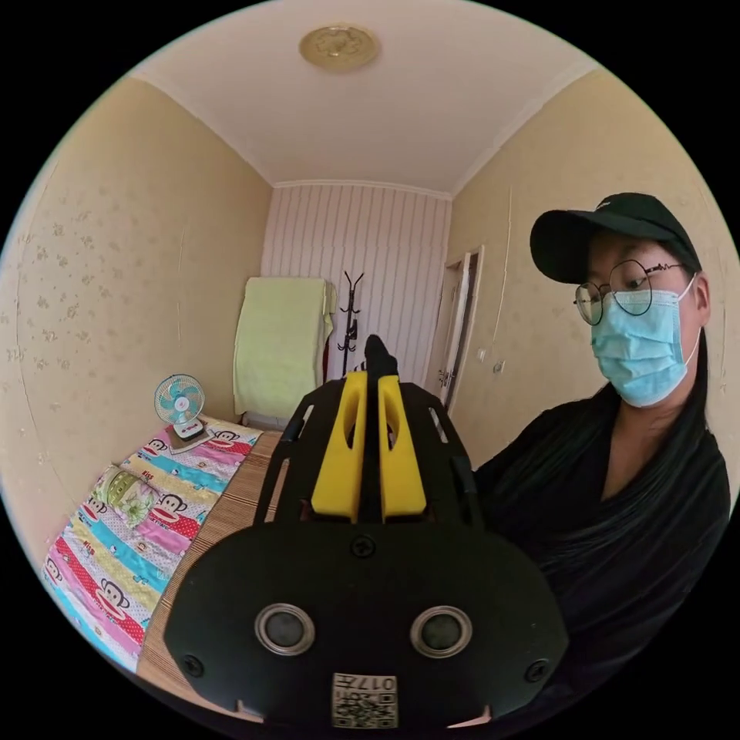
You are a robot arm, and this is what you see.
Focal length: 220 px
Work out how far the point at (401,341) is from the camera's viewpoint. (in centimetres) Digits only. 248.7
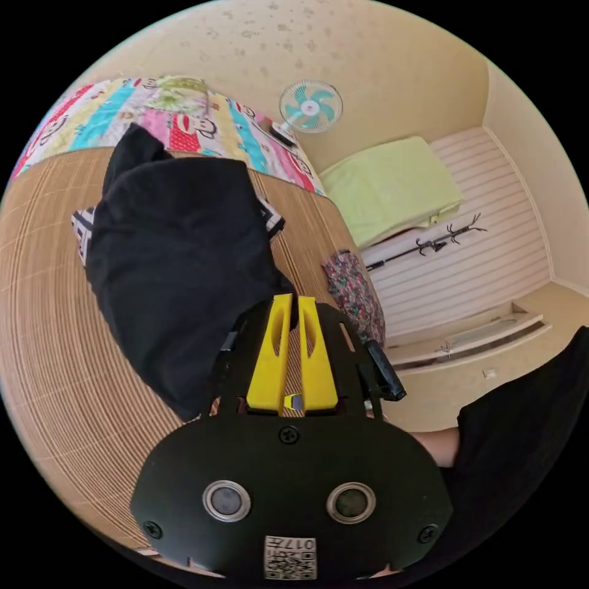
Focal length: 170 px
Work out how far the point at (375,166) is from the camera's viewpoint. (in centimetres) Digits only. 140.6
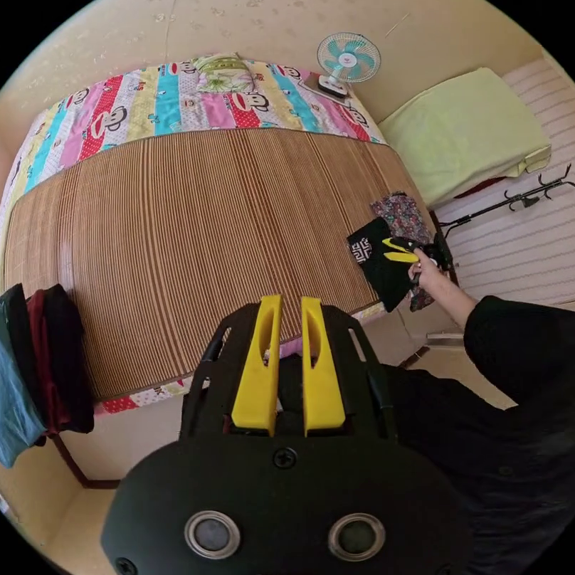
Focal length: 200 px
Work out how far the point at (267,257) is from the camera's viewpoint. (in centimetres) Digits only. 57.7
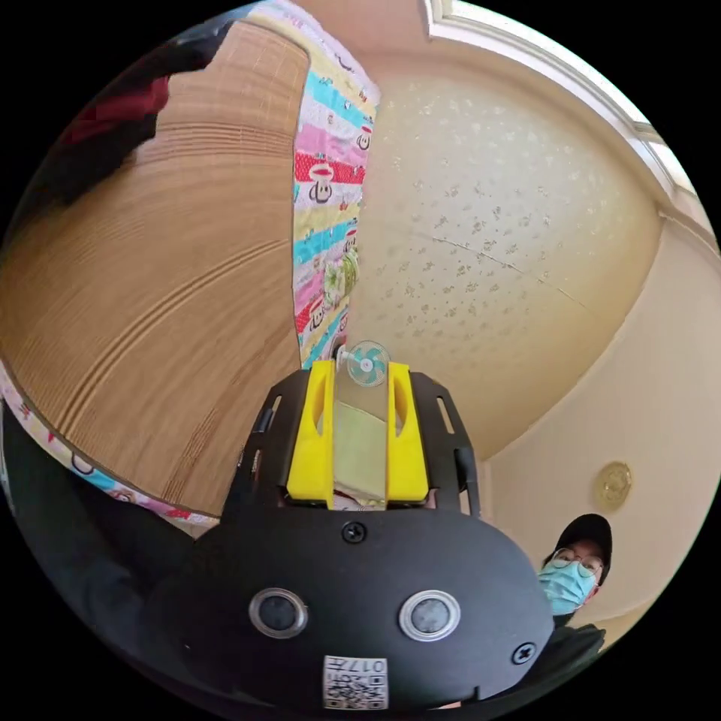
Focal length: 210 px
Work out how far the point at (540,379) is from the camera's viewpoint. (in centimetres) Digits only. 167.1
